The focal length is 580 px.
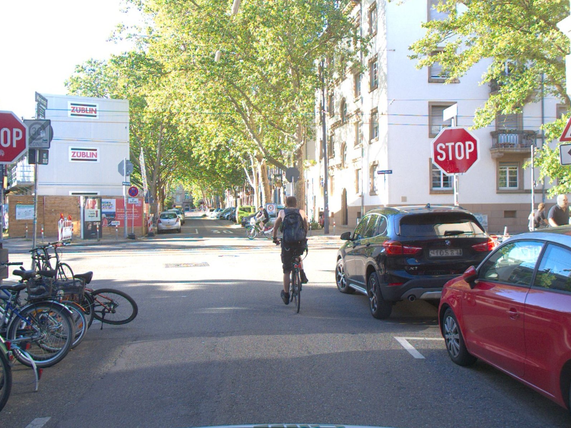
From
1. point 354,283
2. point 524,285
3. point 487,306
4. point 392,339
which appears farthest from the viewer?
point 354,283

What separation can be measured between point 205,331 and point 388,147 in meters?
27.9

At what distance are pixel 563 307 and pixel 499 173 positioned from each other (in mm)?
33250

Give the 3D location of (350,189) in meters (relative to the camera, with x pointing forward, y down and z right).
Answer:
(42.00, -1.71, 4.70)

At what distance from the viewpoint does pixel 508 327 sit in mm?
4940

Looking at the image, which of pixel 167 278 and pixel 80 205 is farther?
pixel 80 205

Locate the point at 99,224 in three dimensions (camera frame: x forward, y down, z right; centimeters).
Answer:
(3064, 51, -1001)

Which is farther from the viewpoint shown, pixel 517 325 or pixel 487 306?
pixel 487 306

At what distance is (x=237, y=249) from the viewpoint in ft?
82.2

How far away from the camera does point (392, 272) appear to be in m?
8.22

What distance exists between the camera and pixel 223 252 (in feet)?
74.3

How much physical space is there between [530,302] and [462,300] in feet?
4.58

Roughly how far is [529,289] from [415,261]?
347 cm

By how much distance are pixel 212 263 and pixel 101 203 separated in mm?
17968

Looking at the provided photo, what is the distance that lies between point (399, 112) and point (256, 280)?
23.6m

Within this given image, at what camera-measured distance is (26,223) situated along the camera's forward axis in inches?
1386

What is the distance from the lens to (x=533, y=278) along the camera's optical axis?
469 centimetres

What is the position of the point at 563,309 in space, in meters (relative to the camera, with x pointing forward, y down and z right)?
(4.15, 0.64, 1.97)

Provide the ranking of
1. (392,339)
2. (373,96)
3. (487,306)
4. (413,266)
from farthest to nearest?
(373,96) > (413,266) > (392,339) > (487,306)

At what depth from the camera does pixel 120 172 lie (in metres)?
39.2

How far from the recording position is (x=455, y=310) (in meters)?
6.19

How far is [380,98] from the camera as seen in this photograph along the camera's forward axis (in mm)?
35273

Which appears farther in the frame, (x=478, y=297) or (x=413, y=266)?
(x=413, y=266)
